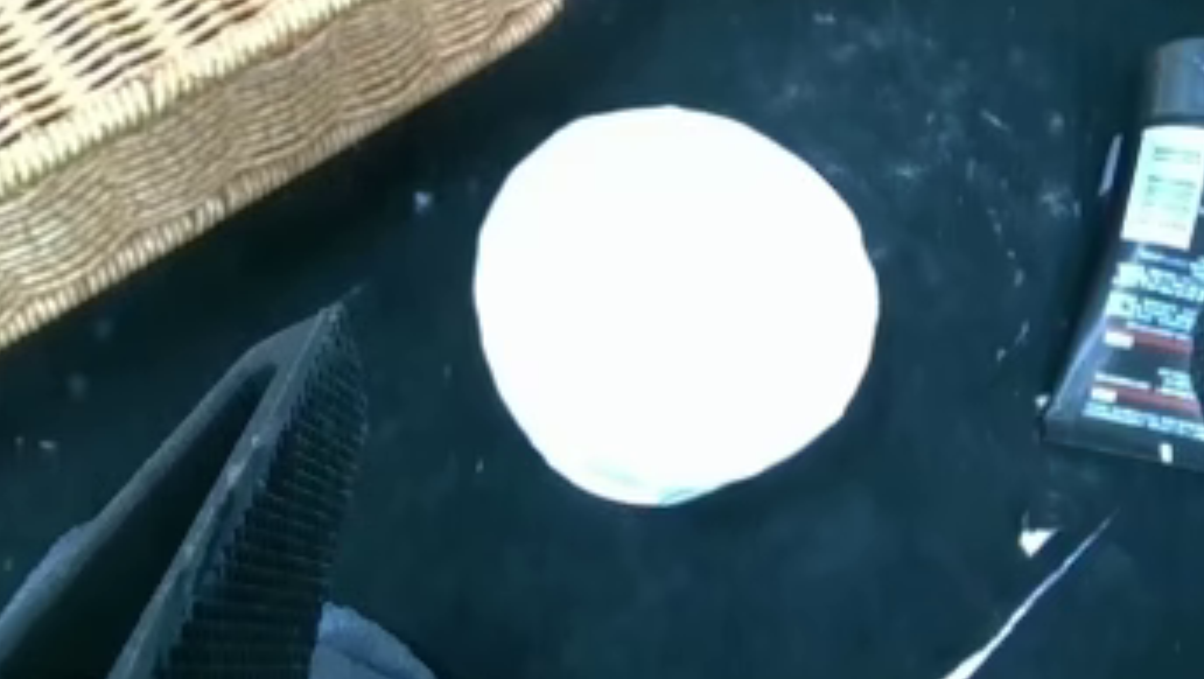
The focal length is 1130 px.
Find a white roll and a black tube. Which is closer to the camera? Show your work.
White roll: pixel (673, 271), depth: about 28.9 cm
Black tube: pixel (1191, 169), depth: about 33.4 cm
Depths: 28.9 < 33.4
Answer: white roll
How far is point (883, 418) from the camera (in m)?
0.329
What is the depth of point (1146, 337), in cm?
33.4
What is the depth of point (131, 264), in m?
0.296
